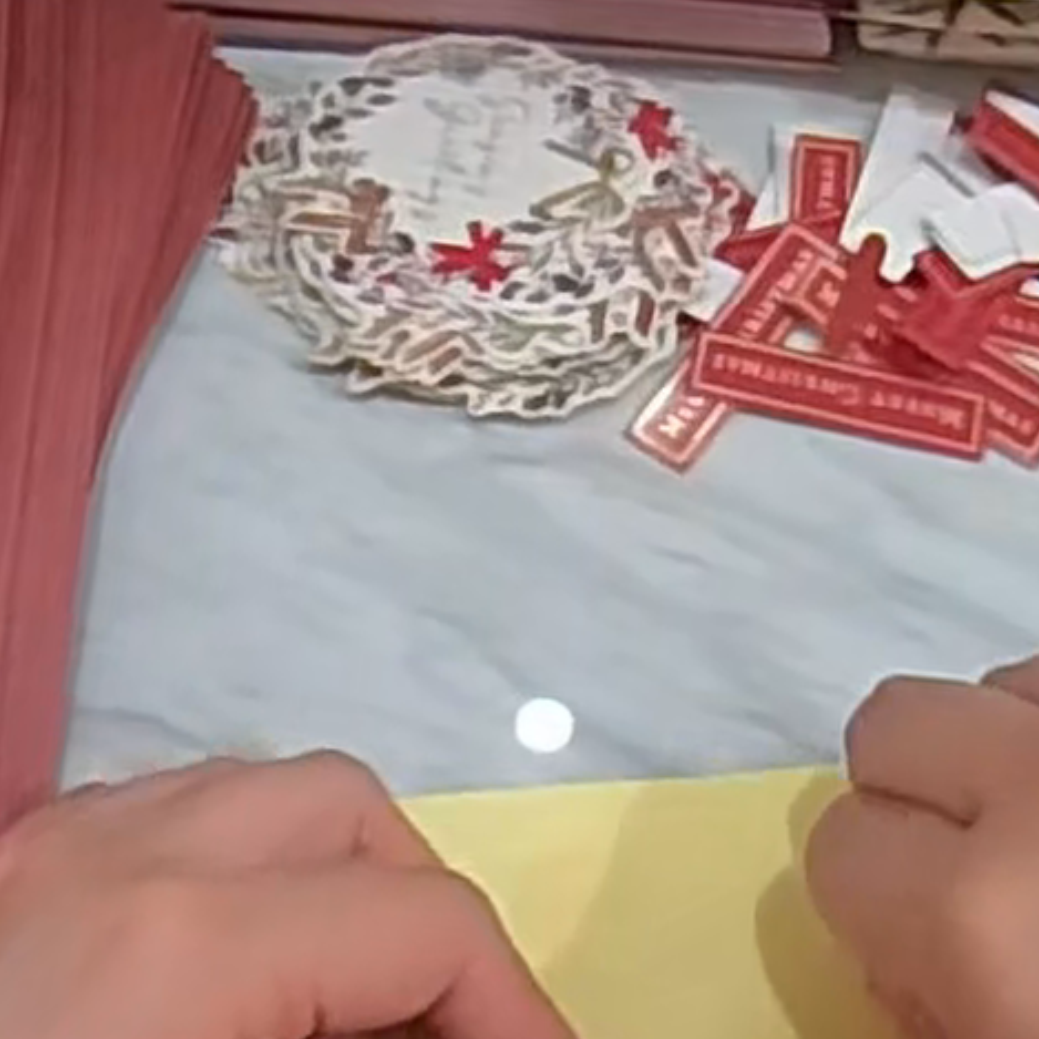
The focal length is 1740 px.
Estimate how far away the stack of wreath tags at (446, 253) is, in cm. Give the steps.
Edge pixels: (219, 223), (737, 223)
Physical span ≈ 10.9 cm
Span in the image = 737 − 219 = 518 px
Depth = focal length × physical span / span in the image = 1740 × 10.9 / 518 = 36.6 cm
